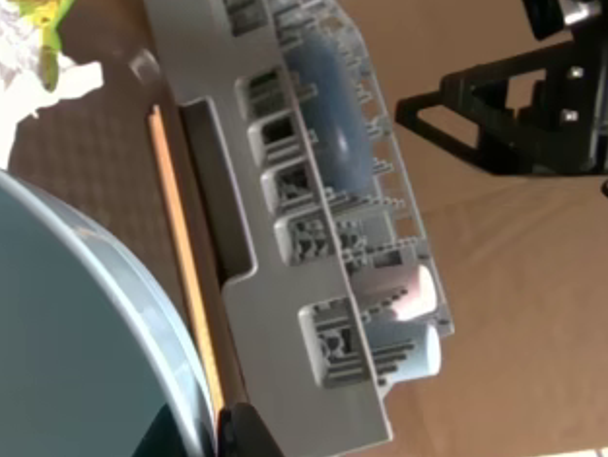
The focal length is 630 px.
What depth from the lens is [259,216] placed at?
1.619 ft

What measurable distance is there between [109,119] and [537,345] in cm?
82.6

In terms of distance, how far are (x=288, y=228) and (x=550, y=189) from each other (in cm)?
65.4

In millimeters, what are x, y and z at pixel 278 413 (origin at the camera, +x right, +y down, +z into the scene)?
(-21, 141, 488)

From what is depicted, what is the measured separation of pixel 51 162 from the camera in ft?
1.114

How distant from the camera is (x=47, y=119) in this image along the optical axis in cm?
34.6

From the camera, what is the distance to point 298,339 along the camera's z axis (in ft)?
1.592

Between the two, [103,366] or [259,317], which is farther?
[259,317]

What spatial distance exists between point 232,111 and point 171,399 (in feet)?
1.445

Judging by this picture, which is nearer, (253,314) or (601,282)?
(253,314)

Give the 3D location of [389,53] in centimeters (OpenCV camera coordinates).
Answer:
(14.1, -29.8, 109.9)

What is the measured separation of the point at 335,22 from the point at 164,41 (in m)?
0.407

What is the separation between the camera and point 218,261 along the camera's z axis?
0.509 meters

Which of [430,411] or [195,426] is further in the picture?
[430,411]

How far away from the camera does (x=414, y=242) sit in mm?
935

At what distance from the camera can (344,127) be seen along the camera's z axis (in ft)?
2.093

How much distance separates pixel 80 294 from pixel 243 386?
393 millimetres

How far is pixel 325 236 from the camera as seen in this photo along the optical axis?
0.485 metres

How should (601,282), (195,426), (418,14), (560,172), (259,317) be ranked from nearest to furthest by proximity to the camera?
(195,426) < (560,172) < (259,317) < (601,282) < (418,14)

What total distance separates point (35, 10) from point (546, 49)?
27.2cm

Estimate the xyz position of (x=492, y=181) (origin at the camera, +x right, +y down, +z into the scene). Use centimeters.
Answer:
(29.1, -7.4, 104.8)

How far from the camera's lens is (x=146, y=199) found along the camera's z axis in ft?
1.402

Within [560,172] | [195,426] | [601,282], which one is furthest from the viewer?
[601,282]
